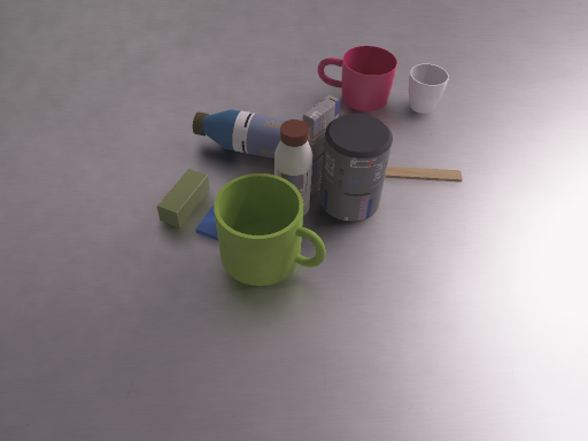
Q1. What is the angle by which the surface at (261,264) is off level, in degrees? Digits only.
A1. 89

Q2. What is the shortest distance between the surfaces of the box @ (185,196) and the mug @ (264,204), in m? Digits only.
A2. 0.057

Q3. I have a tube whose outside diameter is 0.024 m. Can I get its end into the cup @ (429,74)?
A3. Yes

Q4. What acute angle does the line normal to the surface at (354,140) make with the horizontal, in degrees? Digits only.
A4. 90

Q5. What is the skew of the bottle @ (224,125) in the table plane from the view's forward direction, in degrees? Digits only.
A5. 77

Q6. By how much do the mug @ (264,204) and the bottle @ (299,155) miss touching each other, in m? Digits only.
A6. 0.015

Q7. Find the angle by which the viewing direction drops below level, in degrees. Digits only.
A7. 49

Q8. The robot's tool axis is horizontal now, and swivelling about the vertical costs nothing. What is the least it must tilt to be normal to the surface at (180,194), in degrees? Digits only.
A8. 90

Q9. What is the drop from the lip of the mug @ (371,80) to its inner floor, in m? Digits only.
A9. 0.057

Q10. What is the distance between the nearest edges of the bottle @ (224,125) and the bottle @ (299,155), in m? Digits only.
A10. 0.040

